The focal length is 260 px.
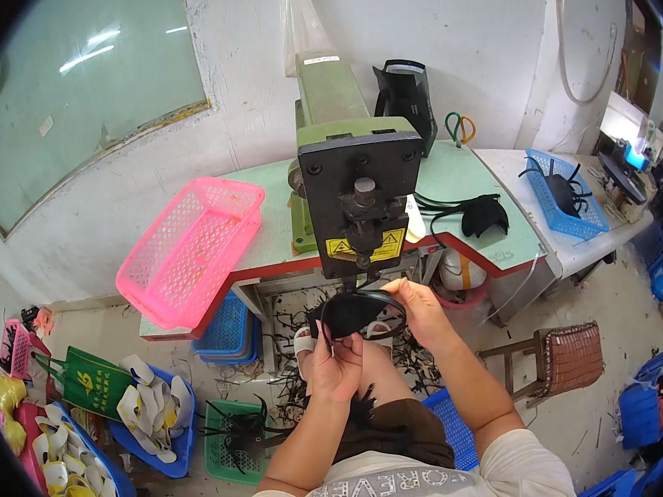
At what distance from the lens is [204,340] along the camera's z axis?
3.726 ft

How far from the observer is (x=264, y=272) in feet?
1.89

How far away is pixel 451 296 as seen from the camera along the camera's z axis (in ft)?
3.80

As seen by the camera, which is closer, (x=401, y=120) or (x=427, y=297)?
(x=401, y=120)

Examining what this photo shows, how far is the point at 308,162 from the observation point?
0.14m

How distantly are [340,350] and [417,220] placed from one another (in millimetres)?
211

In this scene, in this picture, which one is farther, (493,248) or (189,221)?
(189,221)

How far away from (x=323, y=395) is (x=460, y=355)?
196mm

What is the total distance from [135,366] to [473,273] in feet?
5.82

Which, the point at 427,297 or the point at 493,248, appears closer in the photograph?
the point at 427,297

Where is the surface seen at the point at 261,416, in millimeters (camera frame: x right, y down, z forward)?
(-295, 686, 849)

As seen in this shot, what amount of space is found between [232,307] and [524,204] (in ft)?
4.36

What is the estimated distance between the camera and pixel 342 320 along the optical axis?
308mm

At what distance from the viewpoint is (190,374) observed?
1117 mm

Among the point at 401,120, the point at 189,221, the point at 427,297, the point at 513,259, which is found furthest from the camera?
the point at 189,221

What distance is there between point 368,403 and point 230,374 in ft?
2.98

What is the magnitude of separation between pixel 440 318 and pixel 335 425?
0.21m

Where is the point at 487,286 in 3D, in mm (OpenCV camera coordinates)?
(819, 207, 1155)

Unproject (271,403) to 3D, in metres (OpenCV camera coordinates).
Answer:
(-0.289, 0.724, 1.011)

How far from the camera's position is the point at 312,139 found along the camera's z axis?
14.1 centimetres

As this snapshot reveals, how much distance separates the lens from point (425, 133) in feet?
1.98

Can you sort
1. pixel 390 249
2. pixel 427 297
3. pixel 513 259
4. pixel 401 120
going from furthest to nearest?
1. pixel 513 259
2. pixel 427 297
3. pixel 390 249
4. pixel 401 120

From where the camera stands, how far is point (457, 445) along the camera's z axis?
0.36 meters
